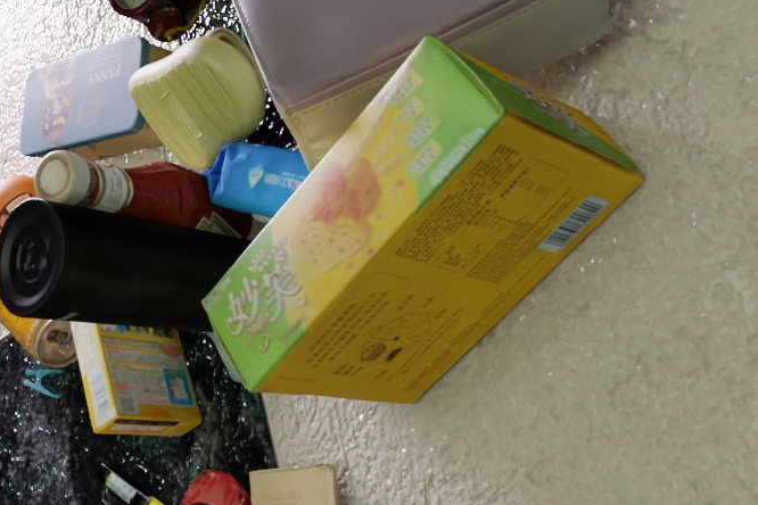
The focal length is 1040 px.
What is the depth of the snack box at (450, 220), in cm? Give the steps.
Opposite edges: (516, 81), (253, 392)
Physical size ≈ 23.2 cm
Apparent size = √((516 − 253)² + (392 − 81)²) = 407 px
Distance = focal length × physical size / apparent size = 1040 × 23.2 / 407 = 59.3 cm
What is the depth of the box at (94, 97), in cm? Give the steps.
Opposite edges: (20, 143), (161, 143)
Physical size ≈ 12.4 cm
Apparent size = 161 − 20 = 141 px
Distance = focal length × physical size / apparent size = 1040 × 12.4 / 141 = 91.5 cm
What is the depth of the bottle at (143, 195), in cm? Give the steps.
Opposite edges: (34, 175), (253, 219)
Physical size ≈ 15.1 cm
Apparent size = √((253 − 34)² + (219 − 175)²) = 223 px
Distance = focal length × physical size / apparent size = 1040 × 15.1 / 223 = 70.4 cm
